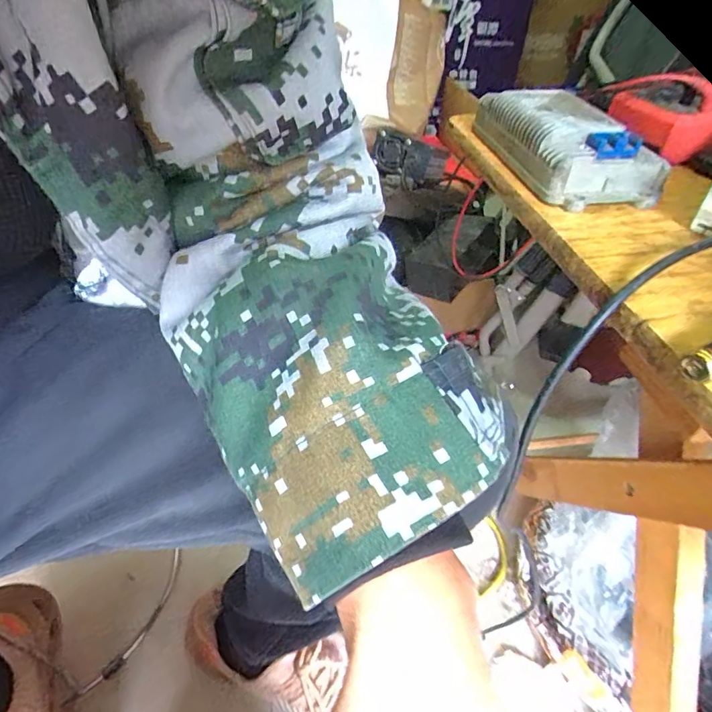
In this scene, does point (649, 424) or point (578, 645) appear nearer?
point (649, 424)

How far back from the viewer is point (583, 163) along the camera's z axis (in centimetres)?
30.6

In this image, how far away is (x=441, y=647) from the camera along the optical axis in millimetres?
163

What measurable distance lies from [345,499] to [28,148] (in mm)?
187

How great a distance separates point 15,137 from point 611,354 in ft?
3.07

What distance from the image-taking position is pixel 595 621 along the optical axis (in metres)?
0.57

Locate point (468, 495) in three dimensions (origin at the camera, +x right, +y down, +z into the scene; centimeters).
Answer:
(4.0, 5.0, 16.6)

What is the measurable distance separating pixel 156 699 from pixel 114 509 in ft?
1.48

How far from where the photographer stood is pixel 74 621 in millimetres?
622

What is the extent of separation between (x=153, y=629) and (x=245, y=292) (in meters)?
0.61

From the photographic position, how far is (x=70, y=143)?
18.0 centimetres

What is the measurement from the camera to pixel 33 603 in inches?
20.92

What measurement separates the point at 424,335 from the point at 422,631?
0.369 feet

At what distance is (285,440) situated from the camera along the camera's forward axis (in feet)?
0.58

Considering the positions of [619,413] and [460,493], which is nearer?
[460,493]

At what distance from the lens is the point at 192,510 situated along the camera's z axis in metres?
0.26

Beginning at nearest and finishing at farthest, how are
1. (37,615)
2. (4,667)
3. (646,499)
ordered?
(646,499) < (4,667) < (37,615)

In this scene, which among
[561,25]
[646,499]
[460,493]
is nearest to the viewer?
[460,493]

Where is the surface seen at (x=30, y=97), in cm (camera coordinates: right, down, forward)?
(-12.6, -10.0, 17.9)

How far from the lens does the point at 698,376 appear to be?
0.20 meters

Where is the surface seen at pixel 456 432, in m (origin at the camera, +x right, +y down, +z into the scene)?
(0.039, 0.029, 0.177)

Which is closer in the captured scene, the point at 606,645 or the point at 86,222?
the point at 86,222

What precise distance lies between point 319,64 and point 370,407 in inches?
6.07
